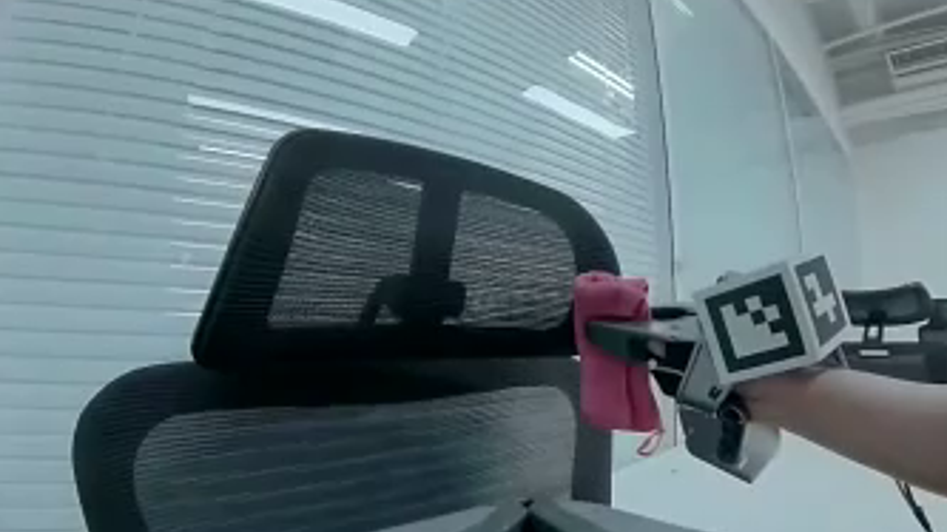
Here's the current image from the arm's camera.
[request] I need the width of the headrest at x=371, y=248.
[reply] about 0.171 m
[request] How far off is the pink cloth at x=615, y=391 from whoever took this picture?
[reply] about 0.363 m
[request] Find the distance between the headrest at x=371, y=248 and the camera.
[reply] about 0.305 m
